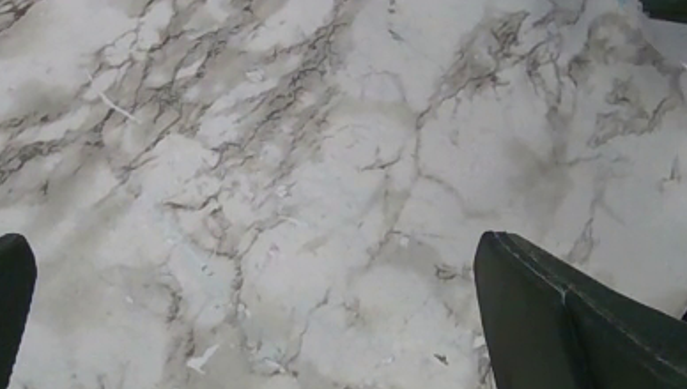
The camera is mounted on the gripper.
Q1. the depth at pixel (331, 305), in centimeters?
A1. 39.9

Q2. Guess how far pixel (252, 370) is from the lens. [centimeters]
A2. 37.2

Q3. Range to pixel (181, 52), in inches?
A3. 16.2

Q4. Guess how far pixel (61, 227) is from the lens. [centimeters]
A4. 35.7

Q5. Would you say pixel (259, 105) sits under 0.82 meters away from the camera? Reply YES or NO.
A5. YES

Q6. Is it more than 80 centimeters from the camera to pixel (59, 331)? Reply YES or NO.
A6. NO

